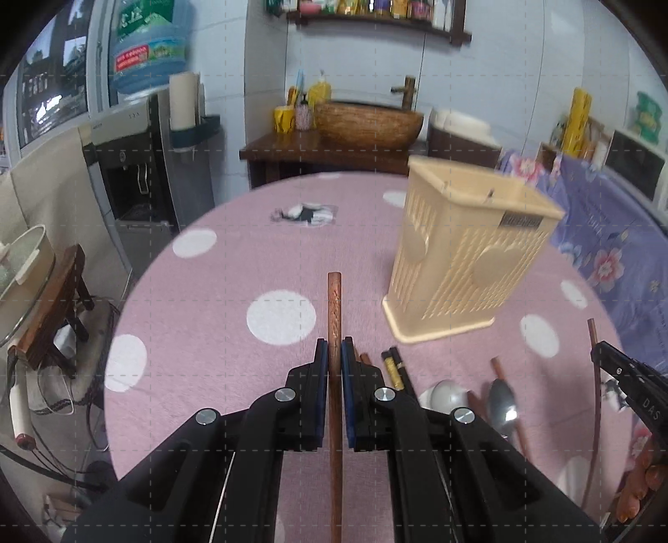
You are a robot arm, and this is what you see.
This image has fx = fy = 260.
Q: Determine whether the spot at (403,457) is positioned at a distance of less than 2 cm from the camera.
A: No.
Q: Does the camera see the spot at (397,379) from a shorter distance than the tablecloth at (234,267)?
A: Yes.
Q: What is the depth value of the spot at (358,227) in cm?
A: Roughly 37.9 cm.
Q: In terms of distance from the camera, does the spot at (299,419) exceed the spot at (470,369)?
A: No.
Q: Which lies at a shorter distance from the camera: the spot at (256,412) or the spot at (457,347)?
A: The spot at (256,412).
